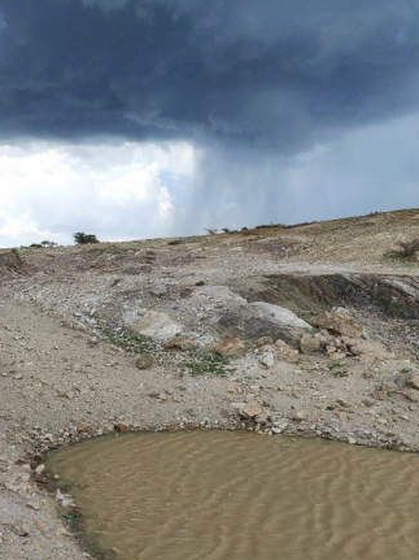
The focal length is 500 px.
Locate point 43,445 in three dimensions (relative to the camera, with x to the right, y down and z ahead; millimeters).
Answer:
(-3132, 3088, 9644)

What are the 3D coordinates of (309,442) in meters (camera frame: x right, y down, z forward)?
(2.02, 3.28, 10.56)

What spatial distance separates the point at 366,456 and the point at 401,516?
2245 mm

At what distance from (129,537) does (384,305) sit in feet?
40.6

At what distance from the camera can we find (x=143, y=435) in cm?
1056

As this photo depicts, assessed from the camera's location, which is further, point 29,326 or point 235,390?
point 29,326

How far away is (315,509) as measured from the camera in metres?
7.84

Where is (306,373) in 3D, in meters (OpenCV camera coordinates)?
(2.45, 2.34, 12.98)

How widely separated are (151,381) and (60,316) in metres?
5.10

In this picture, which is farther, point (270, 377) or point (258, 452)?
point (270, 377)

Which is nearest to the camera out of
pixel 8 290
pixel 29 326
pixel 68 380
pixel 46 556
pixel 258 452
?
pixel 46 556

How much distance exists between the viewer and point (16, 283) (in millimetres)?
20739

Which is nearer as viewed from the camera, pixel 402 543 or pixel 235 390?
pixel 402 543

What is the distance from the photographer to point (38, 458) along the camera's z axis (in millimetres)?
9054

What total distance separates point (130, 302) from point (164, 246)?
56.3 feet

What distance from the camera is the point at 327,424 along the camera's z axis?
11.1 m

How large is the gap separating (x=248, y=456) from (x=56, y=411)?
413 cm

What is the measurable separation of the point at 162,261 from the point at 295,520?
19325 mm

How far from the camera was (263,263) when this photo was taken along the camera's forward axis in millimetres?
24090

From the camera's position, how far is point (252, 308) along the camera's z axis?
1523cm

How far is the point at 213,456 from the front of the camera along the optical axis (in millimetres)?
9649

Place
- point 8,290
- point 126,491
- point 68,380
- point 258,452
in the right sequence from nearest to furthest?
point 126,491
point 258,452
point 68,380
point 8,290

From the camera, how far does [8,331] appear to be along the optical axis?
1399 cm
